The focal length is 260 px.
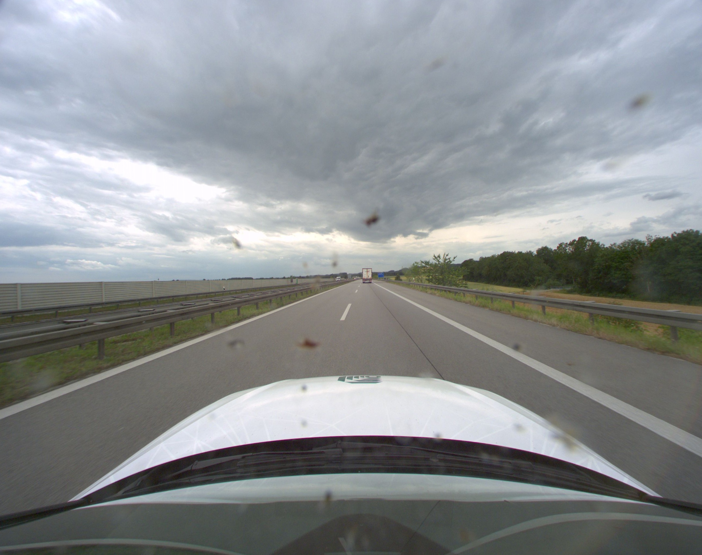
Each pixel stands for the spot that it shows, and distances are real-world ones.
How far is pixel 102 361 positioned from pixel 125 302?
2040cm

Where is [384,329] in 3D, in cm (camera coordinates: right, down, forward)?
(83, 153, 757)

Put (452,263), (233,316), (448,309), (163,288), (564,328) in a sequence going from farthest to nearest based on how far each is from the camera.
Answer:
(452,263) → (163,288) → (448,309) → (233,316) → (564,328)

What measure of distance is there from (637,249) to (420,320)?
101m

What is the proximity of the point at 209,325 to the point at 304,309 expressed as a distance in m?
4.98

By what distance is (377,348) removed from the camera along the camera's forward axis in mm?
5622

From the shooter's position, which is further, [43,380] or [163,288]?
[163,288]

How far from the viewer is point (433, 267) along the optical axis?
38.2m

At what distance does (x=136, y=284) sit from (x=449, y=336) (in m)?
27.9

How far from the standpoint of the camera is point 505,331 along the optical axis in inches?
282

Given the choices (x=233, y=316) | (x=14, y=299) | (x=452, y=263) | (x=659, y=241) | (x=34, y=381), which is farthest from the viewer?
(x=659, y=241)

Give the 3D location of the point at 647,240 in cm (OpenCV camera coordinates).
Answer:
(8138, -978, 7322)

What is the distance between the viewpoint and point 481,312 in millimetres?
10895

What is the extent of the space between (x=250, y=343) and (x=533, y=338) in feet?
22.3

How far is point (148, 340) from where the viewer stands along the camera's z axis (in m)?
6.72

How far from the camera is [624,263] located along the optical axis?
7477 centimetres

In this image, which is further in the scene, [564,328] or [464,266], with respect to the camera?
[464,266]

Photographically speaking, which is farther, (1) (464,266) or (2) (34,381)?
(1) (464,266)

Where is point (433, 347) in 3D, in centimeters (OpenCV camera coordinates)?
(165, 150, 562)

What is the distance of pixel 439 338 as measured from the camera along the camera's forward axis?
6.39 meters

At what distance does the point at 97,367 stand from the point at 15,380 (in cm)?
91

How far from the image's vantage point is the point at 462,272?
125ft

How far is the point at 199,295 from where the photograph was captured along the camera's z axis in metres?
32.9
